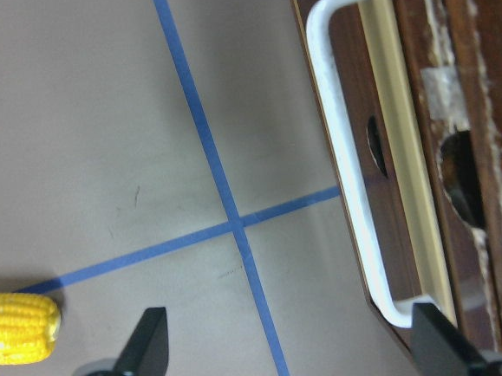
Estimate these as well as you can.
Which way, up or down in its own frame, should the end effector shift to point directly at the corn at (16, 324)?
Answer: down
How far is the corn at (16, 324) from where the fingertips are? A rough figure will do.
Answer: 24 centimetres
